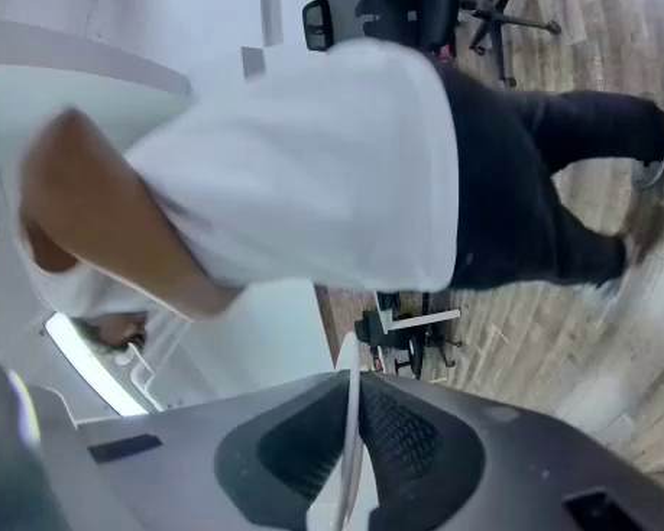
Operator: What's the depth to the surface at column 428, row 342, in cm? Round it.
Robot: 231 cm
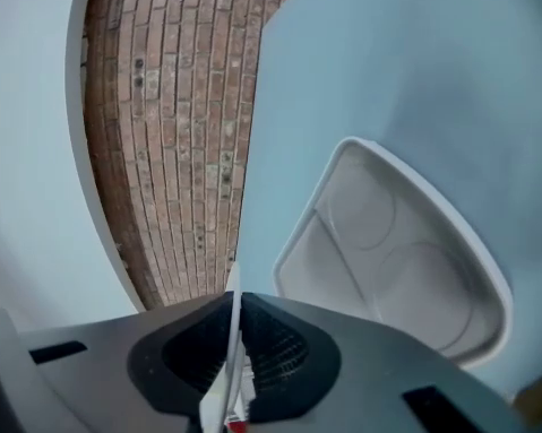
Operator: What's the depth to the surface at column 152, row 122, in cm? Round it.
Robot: 52 cm
